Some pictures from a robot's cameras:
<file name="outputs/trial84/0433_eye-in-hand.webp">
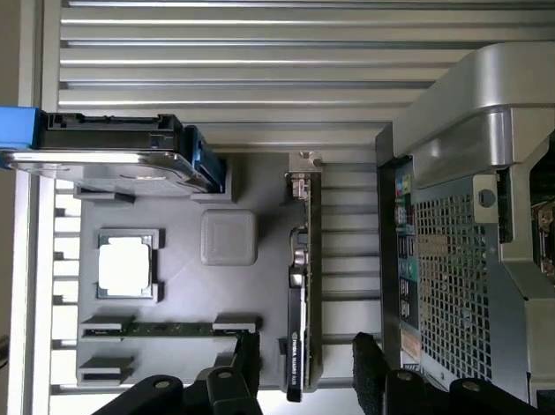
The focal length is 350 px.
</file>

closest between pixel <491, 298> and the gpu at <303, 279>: pixel <491, 298>
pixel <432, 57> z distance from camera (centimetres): 34
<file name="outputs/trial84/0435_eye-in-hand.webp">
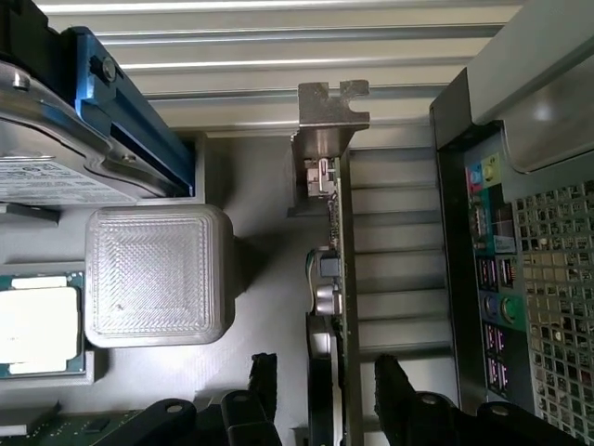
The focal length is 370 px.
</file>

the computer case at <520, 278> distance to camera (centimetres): 17
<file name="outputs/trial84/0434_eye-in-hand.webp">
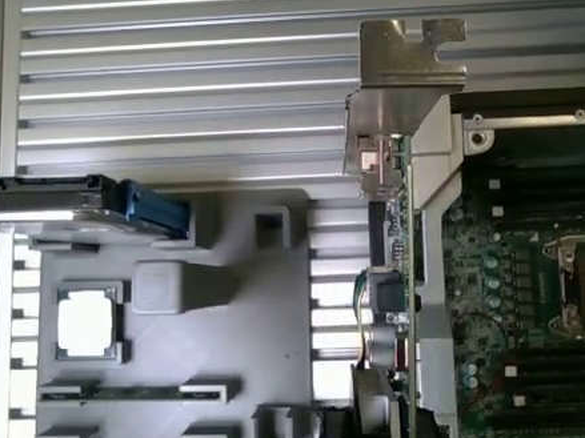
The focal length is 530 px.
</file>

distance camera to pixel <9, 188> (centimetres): 29
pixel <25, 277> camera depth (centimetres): 45
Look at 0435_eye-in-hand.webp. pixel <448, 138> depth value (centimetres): 20
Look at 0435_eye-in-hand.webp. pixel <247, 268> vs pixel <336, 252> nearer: pixel <336, 252>
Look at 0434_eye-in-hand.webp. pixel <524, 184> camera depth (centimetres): 38
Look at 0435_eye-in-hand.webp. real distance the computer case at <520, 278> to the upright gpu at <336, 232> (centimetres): 9
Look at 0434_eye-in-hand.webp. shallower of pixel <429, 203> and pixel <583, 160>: pixel <429, 203>
